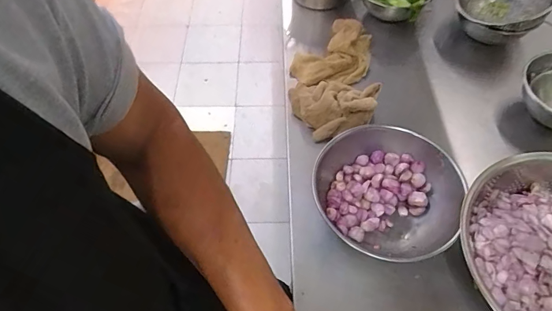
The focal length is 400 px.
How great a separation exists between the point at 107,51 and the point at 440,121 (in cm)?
72.5

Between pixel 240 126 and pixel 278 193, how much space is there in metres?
0.413

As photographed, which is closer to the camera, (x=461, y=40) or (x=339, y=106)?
(x=339, y=106)

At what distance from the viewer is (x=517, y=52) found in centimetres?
84.7

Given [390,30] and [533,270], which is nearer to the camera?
[533,270]

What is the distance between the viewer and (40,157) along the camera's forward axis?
229 mm

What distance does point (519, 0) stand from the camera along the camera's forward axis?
865 mm

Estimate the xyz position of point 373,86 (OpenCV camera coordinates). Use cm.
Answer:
(17.9, -12.5, 72.3)

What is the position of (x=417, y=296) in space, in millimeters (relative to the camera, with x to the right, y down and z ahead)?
(207, 206, 578)

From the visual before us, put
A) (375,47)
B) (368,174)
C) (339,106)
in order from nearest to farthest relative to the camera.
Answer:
(368,174), (339,106), (375,47)

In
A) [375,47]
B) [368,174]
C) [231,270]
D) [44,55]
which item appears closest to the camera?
[44,55]

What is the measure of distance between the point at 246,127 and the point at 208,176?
150.5 centimetres

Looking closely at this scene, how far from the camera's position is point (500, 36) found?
818mm

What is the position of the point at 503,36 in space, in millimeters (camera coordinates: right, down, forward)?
(469, -245, 814)

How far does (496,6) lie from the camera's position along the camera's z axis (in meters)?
0.865

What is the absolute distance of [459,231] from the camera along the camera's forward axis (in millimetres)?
532

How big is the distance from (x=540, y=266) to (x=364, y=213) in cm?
23.5

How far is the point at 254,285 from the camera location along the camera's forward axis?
407mm

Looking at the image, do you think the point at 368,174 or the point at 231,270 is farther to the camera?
the point at 368,174

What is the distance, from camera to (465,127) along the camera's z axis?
32.62 inches

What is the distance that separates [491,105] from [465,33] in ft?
0.554

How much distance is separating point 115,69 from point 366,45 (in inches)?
24.72

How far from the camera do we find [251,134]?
1898 mm
